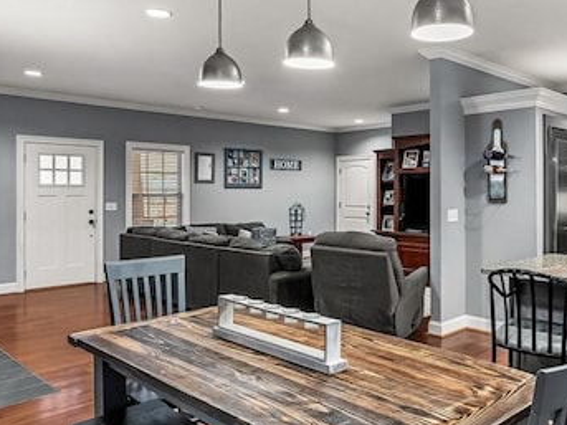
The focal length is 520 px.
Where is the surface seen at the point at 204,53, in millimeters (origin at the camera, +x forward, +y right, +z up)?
(5170, -724, 1521)

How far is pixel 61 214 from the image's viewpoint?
768 centimetres

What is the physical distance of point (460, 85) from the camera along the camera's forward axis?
4834mm

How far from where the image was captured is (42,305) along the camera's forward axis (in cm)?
664

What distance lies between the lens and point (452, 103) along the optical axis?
15.6ft

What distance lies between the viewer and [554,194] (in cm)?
446

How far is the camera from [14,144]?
24.0 feet

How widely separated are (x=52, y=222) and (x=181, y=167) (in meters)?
1.99

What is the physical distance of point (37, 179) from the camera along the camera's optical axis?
24.6ft

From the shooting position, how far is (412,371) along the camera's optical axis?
1.61 m

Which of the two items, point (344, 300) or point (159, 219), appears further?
point (159, 219)

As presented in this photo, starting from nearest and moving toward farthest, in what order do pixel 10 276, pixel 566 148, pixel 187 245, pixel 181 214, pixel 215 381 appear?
pixel 215 381 < pixel 566 148 < pixel 187 245 < pixel 10 276 < pixel 181 214

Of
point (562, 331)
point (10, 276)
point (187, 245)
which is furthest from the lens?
point (10, 276)

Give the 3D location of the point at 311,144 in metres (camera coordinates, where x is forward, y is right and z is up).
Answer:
(10.43, 0.60, 1.35)

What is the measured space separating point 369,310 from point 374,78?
2.88 metres

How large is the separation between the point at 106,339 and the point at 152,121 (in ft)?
21.9

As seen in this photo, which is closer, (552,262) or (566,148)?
(552,262)

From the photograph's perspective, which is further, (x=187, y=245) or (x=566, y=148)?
(x=187, y=245)

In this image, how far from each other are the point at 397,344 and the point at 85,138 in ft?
22.5

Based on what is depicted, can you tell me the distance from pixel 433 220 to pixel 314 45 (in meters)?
2.94

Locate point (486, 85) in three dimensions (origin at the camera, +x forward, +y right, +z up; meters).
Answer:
(5.12, 2.11, 1.32)

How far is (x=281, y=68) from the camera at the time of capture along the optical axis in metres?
5.72

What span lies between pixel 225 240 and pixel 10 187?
10.9 feet
